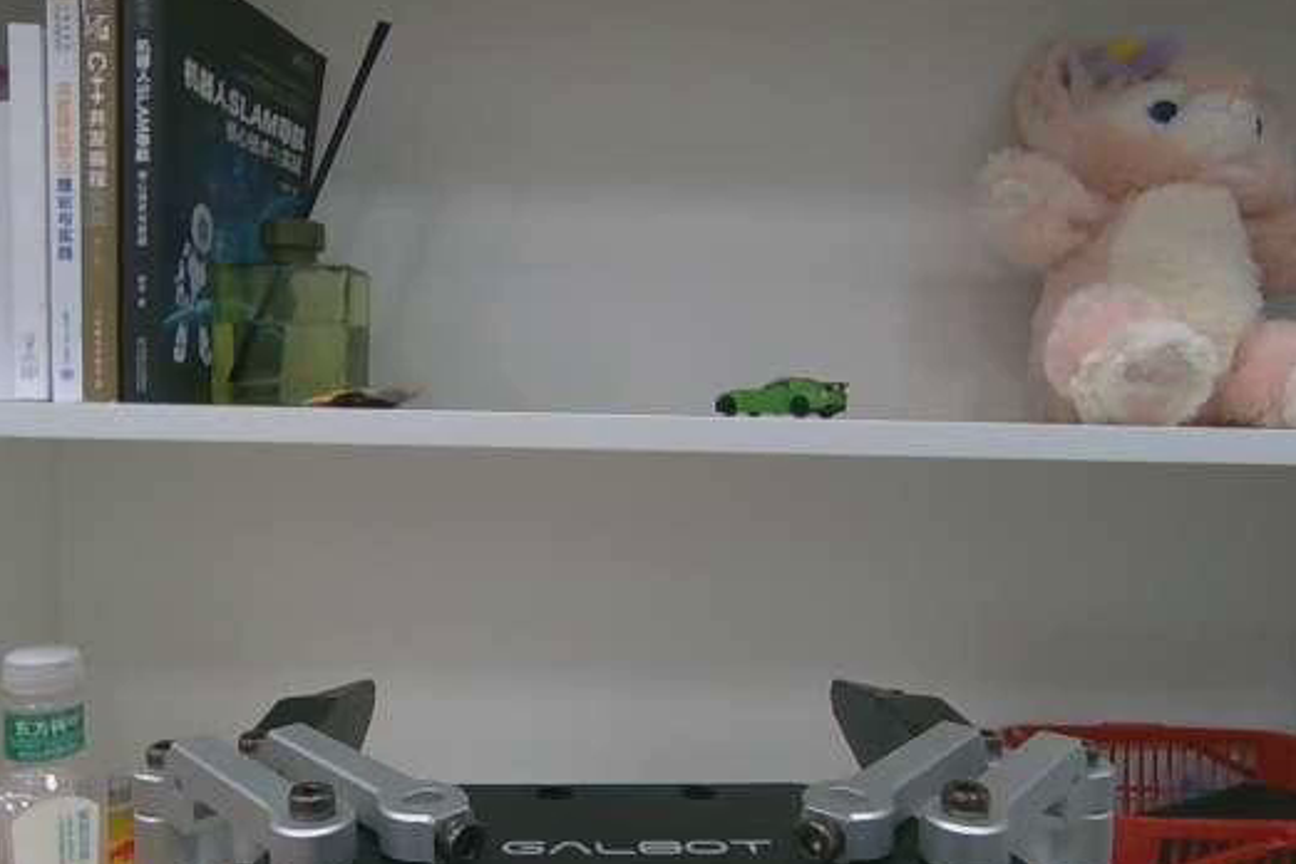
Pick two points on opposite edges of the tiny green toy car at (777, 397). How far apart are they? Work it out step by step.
Actual size: about 7.6 cm
Edge pixels: (721, 396), (845, 399)
Size in the image = sqrt((845 - 721)^2 + (399 - 396)^2) = 124 px
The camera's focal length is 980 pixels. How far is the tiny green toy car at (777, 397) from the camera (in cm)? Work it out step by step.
Distance = focal length * actual size / size in the image = 980 * 7.6 / 124 = 60.1 cm
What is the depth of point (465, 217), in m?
0.733
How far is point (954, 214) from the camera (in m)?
0.730
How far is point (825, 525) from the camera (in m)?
0.746
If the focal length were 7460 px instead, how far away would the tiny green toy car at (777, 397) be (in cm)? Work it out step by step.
Distance = focal length * actual size / size in the image = 7460 * 7.6 / 124 = 457.2 cm
